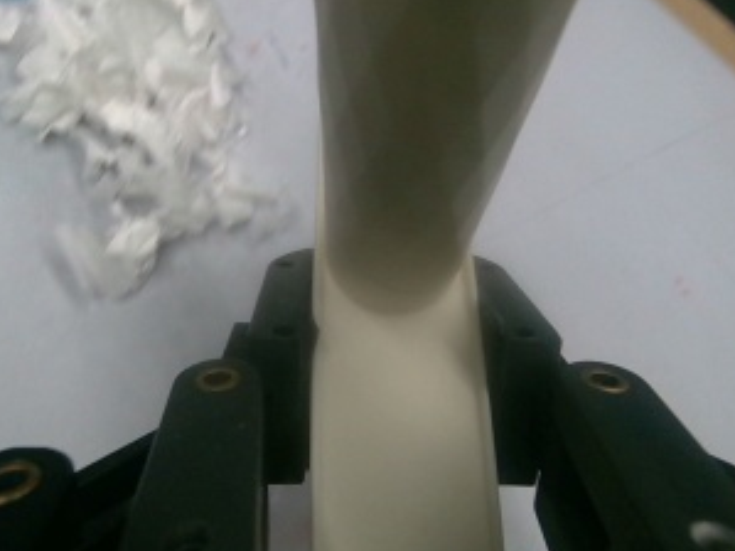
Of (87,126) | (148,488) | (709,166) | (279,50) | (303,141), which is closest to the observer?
(148,488)

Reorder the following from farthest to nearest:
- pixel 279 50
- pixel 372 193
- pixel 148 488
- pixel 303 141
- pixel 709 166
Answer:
pixel 709 166, pixel 279 50, pixel 303 141, pixel 372 193, pixel 148 488

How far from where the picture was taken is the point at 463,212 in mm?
80

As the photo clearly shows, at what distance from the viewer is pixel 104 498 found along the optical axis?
63 millimetres

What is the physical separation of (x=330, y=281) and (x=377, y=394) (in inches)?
0.90

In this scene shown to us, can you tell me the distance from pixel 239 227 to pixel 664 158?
24.0cm

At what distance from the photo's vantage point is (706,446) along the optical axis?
0.725 ft

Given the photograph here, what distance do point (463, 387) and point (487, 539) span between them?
21 millimetres

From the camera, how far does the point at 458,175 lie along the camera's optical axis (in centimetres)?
7.2

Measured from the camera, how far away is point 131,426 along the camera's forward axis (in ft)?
0.54

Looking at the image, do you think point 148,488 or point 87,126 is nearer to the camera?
point 148,488

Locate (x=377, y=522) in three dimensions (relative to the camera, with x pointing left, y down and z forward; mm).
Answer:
(-1, 33, 71)

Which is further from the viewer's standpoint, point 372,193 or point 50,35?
point 50,35

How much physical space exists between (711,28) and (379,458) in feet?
1.60

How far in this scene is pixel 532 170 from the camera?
0.885ft

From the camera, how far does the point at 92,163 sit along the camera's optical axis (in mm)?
202

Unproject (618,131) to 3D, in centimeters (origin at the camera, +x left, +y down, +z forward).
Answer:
(-13.9, -8.0, 30.4)

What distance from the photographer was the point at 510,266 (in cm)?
23.6

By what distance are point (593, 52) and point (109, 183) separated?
0.29m

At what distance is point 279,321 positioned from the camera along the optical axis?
0.276 feet

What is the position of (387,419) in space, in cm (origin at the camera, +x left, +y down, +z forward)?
(-0.3, 2.1, 7.9)

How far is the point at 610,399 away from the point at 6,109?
0.770 ft
